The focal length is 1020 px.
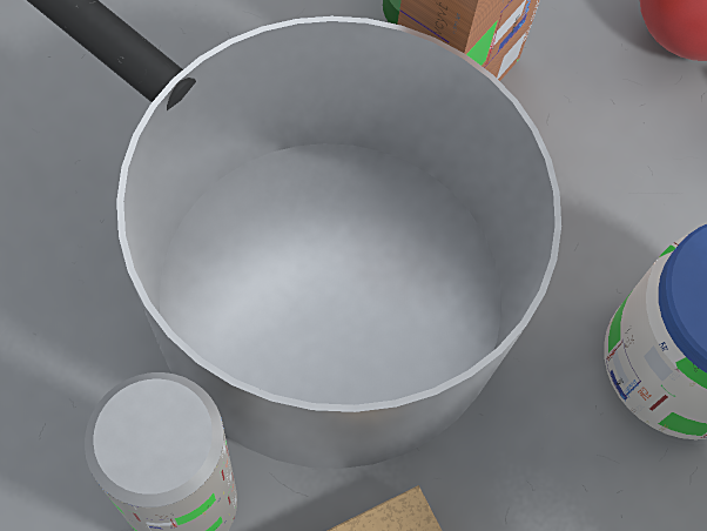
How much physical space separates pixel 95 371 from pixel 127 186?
126 mm

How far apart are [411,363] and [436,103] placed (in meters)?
0.138

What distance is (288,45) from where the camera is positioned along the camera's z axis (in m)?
0.511

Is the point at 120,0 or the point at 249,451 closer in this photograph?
the point at 249,451

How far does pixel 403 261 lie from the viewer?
1.877 ft

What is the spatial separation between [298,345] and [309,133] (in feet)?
0.412

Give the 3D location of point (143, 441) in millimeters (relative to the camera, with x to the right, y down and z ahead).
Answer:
(-80, 67, 391)

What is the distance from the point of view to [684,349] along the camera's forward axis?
470mm

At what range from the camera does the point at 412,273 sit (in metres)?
0.570

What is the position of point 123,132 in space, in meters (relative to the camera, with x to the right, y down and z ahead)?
(-0.134, -0.078, 0.600)

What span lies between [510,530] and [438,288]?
13.5cm

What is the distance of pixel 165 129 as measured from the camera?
0.495 metres

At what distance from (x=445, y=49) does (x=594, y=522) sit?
0.821ft

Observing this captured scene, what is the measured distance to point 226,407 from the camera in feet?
1.534

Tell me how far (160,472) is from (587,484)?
24.5 centimetres

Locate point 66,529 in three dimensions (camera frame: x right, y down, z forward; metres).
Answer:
(-0.141, 0.130, 0.506)

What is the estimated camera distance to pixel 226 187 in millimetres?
584

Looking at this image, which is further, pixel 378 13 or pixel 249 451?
pixel 378 13

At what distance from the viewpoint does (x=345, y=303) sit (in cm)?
56.0

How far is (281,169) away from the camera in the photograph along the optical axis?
0.591 metres
